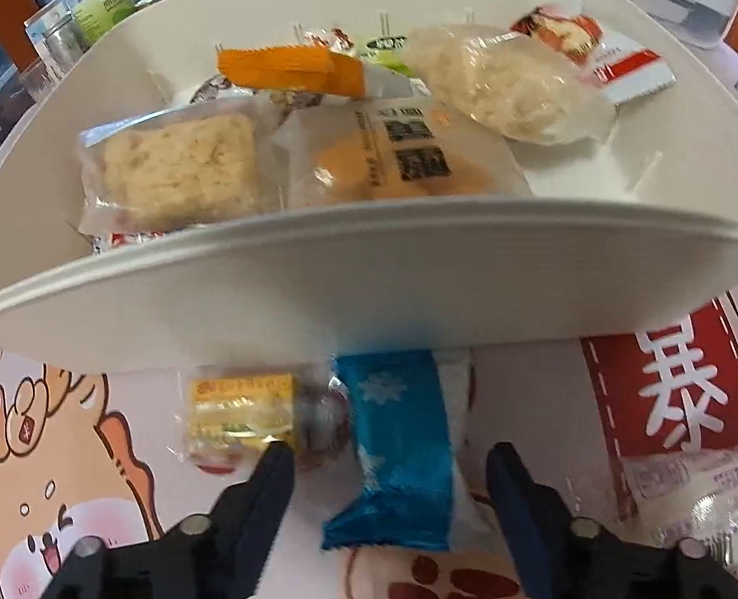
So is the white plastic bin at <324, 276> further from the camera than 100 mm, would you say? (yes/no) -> no
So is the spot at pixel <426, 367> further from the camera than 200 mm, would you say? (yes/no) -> no
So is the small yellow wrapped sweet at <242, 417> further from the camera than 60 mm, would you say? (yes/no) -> yes
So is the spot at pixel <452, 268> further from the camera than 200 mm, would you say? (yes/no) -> no
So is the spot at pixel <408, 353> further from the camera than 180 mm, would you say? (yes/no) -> no
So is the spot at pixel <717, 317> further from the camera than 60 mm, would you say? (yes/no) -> yes
